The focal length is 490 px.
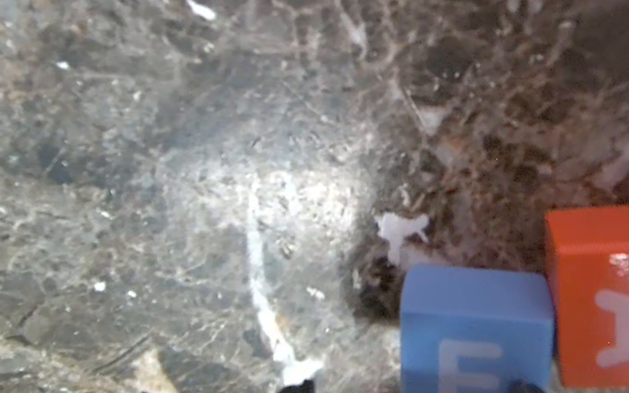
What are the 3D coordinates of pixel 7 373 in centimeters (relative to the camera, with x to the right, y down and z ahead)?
(-8.3, 4.4, 16.3)

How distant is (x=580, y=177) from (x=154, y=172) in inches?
3.64

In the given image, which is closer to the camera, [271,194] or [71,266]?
[271,194]

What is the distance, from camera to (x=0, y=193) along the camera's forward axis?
0.135 meters

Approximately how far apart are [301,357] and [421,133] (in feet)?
0.208

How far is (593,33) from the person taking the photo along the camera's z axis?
0.254 ft

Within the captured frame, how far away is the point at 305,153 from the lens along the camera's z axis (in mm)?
106

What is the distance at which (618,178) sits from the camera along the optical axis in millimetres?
87

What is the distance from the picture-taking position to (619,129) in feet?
0.272

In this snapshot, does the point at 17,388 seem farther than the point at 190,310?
Yes

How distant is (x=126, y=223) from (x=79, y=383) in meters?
0.054

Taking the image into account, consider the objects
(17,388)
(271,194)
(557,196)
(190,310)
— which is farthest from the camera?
(17,388)

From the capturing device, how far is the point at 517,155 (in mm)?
91

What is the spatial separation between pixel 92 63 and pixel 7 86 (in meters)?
0.023

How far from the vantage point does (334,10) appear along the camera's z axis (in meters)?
0.091

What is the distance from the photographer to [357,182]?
0.105 meters

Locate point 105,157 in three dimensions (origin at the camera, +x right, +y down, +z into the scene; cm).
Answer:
(-4.6, -0.9, 12.1)

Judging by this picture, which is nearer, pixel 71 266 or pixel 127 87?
pixel 127 87

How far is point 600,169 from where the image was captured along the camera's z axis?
8.7 cm

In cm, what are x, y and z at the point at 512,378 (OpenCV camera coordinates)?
(3.8, 3.2, 9.3)

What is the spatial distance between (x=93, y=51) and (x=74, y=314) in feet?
0.222

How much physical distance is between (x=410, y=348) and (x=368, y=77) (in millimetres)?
50

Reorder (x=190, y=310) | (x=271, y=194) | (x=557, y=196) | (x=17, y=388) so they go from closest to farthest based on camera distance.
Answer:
(x=557, y=196) < (x=271, y=194) < (x=190, y=310) < (x=17, y=388)
